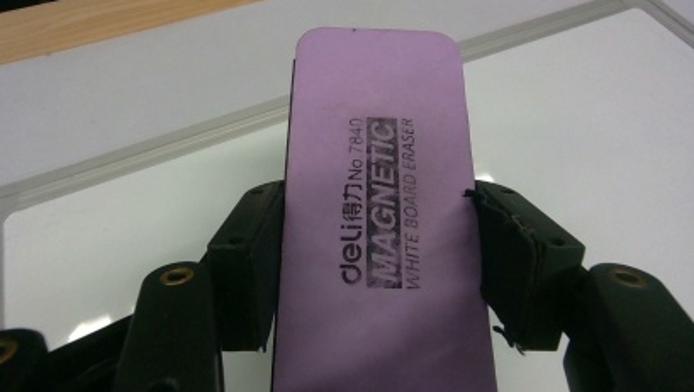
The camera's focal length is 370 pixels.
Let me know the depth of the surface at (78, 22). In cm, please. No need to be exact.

29

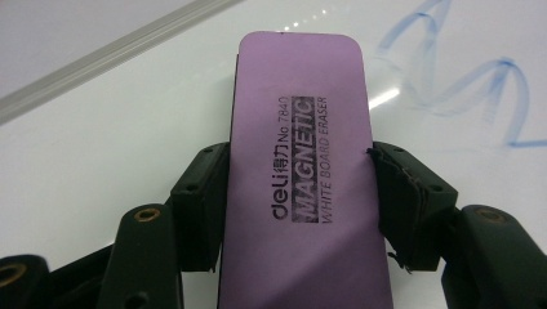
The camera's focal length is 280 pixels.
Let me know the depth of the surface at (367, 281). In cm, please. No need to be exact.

8

